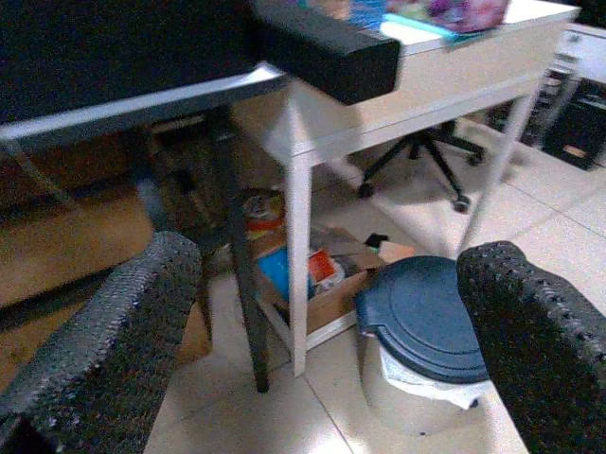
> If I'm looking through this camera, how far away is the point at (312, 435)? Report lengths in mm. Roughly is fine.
811 mm
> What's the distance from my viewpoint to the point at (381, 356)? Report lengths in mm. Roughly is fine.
643 mm
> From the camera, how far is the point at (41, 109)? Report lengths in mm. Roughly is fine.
326 mm
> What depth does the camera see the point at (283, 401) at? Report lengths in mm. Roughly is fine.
854 mm
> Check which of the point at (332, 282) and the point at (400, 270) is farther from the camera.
the point at (332, 282)
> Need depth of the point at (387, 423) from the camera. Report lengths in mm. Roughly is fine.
808 mm
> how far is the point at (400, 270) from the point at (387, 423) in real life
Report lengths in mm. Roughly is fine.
342 mm
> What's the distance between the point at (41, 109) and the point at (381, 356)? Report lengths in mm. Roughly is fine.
573 mm
